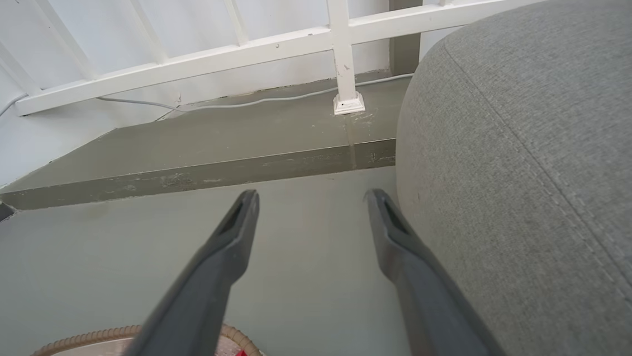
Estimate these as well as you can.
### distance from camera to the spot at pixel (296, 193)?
0.581 meters.

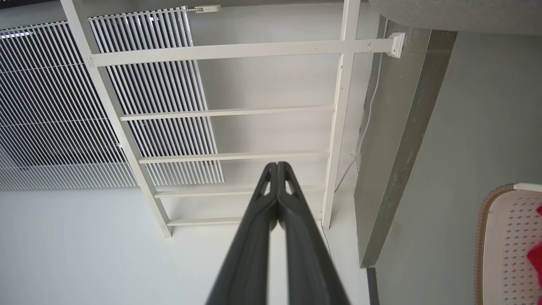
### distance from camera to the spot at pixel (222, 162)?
1.153 meters.

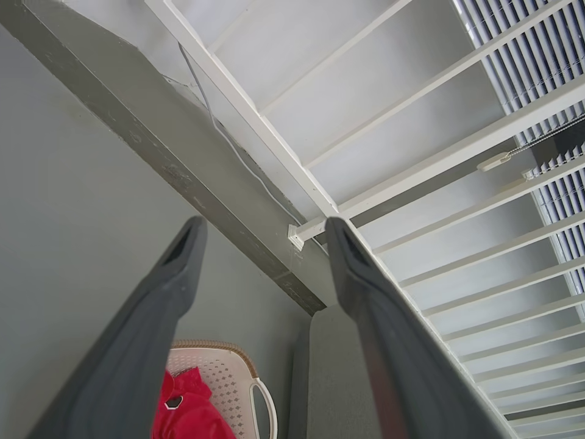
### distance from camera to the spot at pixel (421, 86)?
0.705 meters.

